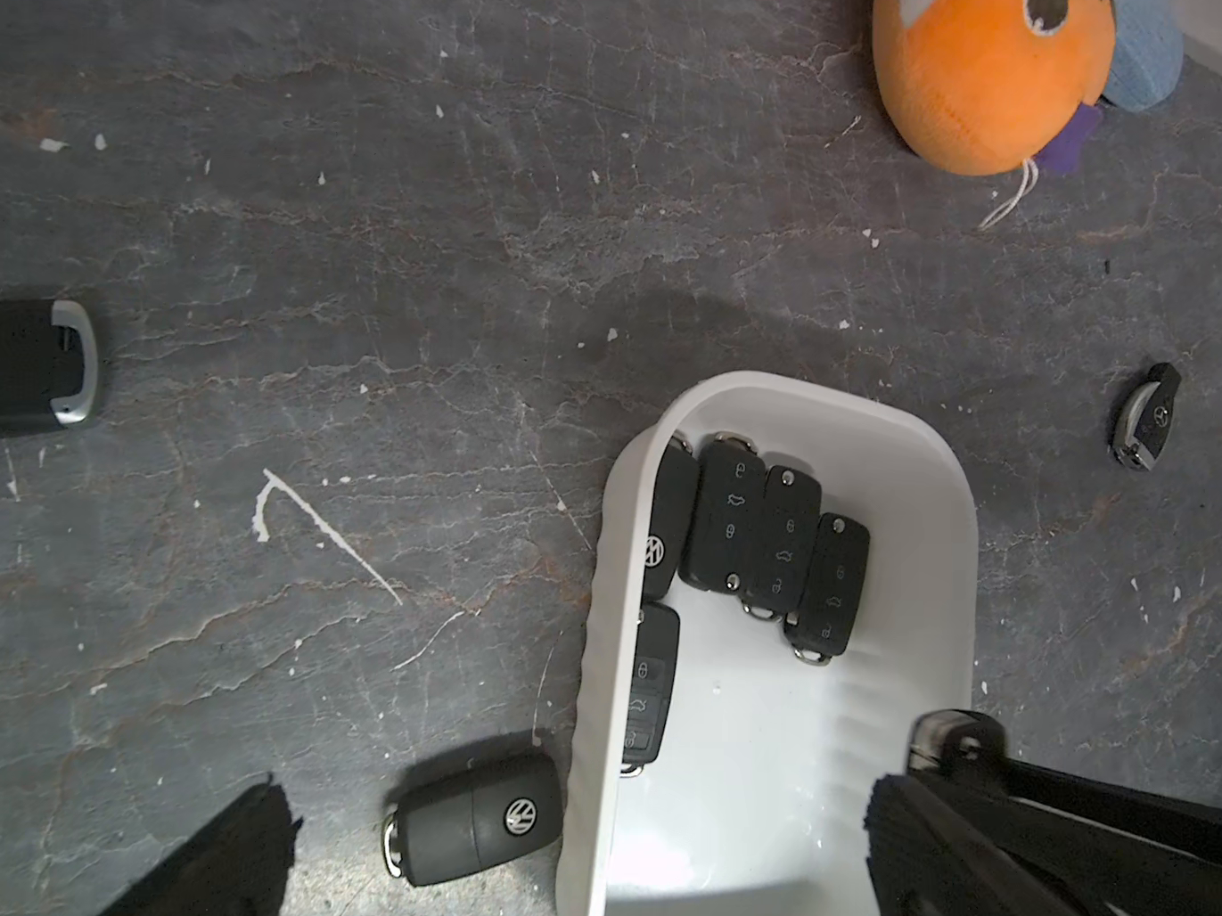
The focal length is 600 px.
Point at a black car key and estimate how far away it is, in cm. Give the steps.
Pixel: (488, 813)
Endpoints: (383, 851), (560, 792)
Apparent size = sqrt((560 - 383)^2 + (851 - 792)^2) = 187 px
Real size: about 7.0 cm
Depth = focal length * real size / apparent size = 600 * 7.0 / 187 = 22.5 cm
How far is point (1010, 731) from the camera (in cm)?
35.0
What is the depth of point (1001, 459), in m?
0.359
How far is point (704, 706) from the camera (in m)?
0.278
